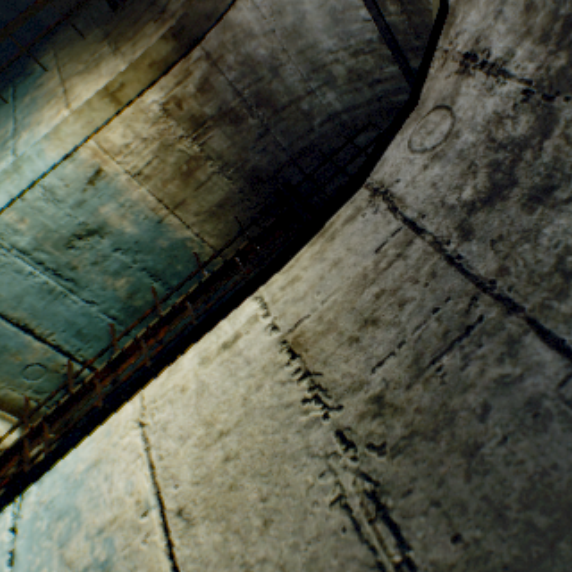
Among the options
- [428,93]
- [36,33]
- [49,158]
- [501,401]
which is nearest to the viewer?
[501,401]

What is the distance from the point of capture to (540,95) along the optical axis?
3.07 feet

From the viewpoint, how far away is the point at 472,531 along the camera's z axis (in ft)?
2.39

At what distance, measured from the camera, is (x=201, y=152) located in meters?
2.99

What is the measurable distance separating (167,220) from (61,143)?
633mm

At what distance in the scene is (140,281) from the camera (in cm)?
328

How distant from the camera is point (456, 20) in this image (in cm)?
117

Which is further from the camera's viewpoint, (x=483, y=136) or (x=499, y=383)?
(x=483, y=136)

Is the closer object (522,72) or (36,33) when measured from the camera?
(522,72)

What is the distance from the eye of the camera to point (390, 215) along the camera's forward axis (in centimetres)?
111

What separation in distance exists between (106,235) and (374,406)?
243cm

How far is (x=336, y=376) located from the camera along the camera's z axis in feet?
3.26

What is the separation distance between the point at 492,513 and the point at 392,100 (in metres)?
2.50

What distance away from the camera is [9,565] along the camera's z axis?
1213 mm

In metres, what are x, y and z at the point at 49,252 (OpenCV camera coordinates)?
(-1.15, -0.18, 3.01)

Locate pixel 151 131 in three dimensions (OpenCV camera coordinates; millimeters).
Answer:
(-643, -763, 2838)

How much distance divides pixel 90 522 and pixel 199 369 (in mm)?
327

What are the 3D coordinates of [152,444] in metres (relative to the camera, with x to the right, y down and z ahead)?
(-0.25, 0.30, 1.17)

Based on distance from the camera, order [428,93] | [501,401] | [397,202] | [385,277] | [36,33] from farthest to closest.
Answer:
[36,33] → [428,93] → [397,202] → [385,277] → [501,401]

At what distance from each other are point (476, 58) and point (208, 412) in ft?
2.86

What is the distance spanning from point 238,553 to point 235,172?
242cm

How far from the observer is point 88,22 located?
12.5 ft

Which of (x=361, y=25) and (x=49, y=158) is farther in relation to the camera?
(x=49, y=158)
